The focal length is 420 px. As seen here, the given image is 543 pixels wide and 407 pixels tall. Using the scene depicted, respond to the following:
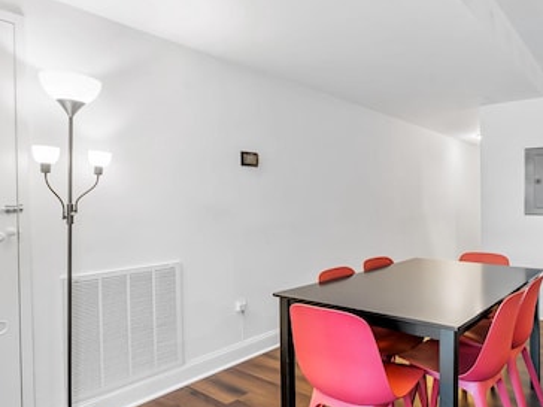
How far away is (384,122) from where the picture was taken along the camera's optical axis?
5.09 meters

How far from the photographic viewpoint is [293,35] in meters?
2.84

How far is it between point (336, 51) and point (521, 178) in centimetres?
255

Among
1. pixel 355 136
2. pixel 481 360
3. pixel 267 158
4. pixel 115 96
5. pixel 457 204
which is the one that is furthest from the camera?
pixel 457 204

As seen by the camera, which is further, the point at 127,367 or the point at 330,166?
the point at 330,166

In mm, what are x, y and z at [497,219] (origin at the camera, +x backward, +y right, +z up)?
(-4368, 2499, -177)

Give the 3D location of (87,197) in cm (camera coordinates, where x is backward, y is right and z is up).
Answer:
(-262, -102, 2)

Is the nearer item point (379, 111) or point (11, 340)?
point (11, 340)

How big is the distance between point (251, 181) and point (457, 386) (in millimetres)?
2412

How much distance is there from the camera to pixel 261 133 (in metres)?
3.63

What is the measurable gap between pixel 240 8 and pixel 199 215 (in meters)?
1.38

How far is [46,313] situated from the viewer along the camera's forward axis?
2437 mm

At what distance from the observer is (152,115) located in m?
2.94

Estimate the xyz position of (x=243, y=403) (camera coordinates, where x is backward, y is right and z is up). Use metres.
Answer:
(-2.61, -0.16, -1.26)

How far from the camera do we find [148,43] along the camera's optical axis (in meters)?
2.95

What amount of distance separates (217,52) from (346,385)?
8.23 feet

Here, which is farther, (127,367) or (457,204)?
(457,204)

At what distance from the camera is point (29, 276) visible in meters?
2.38

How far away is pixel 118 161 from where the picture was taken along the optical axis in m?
2.76

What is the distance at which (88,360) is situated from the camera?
8.39ft

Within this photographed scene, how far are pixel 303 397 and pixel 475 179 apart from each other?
6.06 metres

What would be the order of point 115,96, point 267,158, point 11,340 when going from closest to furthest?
1. point 11,340
2. point 115,96
3. point 267,158

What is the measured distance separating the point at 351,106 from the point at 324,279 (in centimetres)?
272
